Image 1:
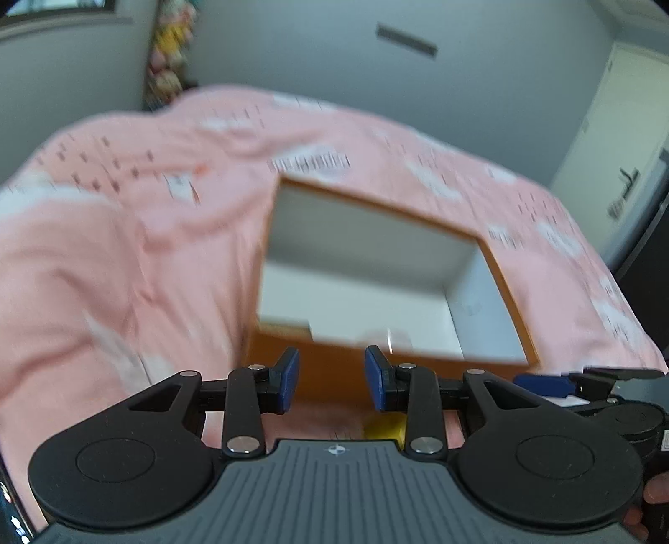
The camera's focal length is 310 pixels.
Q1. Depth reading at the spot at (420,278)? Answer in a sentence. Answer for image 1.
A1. The camera sees the spot at (420,278) at a depth of 18.8 in.

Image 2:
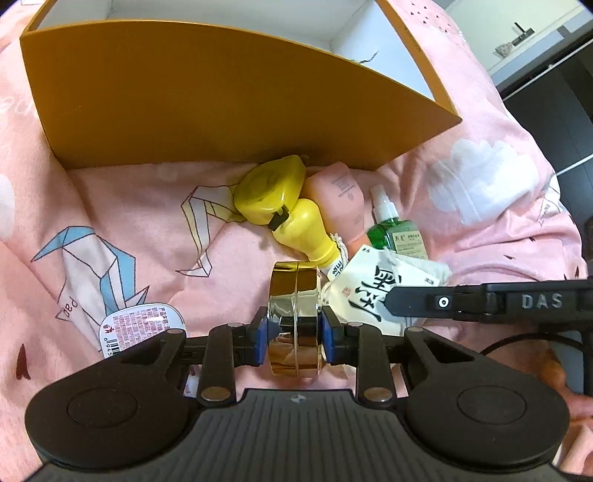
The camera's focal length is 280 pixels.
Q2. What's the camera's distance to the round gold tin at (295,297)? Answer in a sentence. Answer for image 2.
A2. The estimated depth of the round gold tin at (295,297) from the camera is 5.6 in.

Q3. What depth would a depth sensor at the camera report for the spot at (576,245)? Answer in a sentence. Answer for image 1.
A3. The distance from the camera to the spot at (576,245) comes out to 34.2 in.

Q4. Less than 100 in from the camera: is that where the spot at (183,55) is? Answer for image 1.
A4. yes

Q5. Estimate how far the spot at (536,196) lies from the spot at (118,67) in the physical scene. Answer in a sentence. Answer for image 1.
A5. The segment joining the spot at (118,67) and the spot at (536,196) has a length of 86.6 in.

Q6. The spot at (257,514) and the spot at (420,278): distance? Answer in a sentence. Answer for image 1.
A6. From the spot at (257,514) to the spot at (420,278) it is 18.2 in.

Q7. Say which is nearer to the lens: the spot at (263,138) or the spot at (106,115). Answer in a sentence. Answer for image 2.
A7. For the spot at (263,138) versus the spot at (106,115), closer to the camera is the spot at (106,115).

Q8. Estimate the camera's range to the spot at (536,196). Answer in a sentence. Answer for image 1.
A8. The scene depth at the spot at (536,196) is 40.5 in.

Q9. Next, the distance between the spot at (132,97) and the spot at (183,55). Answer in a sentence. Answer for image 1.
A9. The distance of the spot at (132,97) from the spot at (183,55) is about 16.7 in.

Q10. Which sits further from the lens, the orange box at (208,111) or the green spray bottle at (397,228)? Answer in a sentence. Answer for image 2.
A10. Out of the green spray bottle at (397,228) and the orange box at (208,111), the one further from the camera is the green spray bottle.

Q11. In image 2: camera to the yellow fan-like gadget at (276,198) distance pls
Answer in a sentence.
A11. Relative to the camera, the yellow fan-like gadget at (276,198) sits at a depth of 7.3 in.

